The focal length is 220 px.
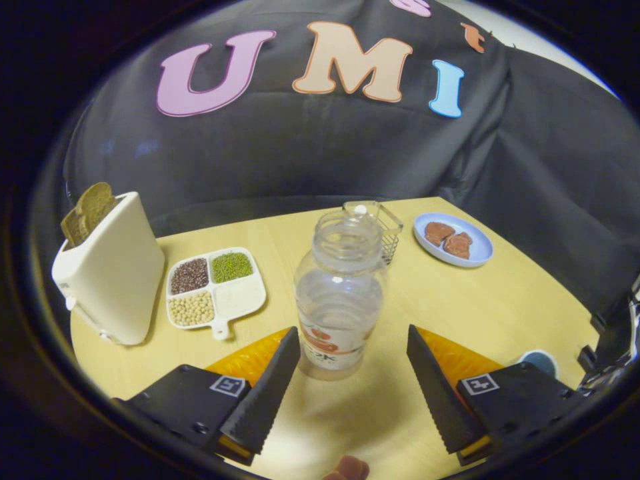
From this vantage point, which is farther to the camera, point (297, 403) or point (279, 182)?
point (279, 182)

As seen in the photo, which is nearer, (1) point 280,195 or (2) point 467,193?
(1) point 280,195

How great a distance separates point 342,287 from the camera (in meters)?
0.113

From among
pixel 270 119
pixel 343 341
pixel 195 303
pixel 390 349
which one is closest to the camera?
pixel 343 341

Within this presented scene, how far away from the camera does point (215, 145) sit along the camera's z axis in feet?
1.440

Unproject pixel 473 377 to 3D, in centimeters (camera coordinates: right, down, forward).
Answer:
(6.0, 6.6, 5.5)

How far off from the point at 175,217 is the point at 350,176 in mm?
518

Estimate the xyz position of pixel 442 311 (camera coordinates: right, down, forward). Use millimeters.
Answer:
(180, 123, 274)

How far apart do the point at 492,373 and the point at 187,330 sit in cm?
31.5

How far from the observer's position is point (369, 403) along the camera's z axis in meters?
0.166

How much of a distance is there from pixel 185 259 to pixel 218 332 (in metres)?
0.194

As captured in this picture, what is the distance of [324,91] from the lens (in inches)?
16.94

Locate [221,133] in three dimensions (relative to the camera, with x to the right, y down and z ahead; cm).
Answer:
(-25.0, -29.0, 42.5)

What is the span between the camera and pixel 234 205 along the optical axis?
21.87 inches

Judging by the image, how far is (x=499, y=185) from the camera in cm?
75.1

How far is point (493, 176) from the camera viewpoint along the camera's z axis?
76.6cm

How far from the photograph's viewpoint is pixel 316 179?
585 millimetres

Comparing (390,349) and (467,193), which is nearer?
(390,349)

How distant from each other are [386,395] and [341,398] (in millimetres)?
50

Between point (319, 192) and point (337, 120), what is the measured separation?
0.784 ft

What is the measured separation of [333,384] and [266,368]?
150 millimetres

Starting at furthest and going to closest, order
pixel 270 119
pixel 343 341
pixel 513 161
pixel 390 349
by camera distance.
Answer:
pixel 513 161 → pixel 270 119 → pixel 390 349 → pixel 343 341

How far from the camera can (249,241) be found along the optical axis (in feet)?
1.311
